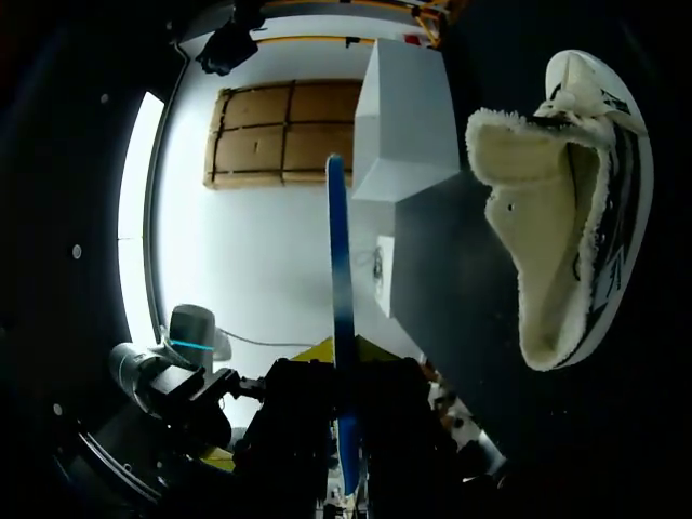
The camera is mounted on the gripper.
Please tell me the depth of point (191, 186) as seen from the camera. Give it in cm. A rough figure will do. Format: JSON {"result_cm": 139}
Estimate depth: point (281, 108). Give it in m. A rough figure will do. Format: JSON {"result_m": 1.29}
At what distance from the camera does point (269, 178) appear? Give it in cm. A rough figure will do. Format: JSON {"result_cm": 137}
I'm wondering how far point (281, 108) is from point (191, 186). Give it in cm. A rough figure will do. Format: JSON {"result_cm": 88}
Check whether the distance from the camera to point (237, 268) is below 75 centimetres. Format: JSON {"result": false}
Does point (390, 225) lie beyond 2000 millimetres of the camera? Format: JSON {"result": false}
